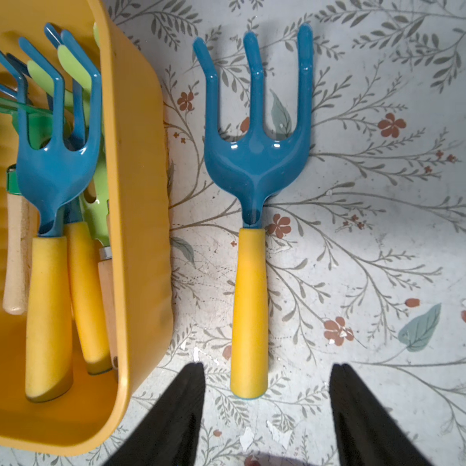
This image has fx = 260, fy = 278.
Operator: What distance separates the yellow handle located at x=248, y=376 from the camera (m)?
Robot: That's 0.168 meters.
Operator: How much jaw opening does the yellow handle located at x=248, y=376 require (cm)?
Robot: My estimate is 2.2 centimeters.
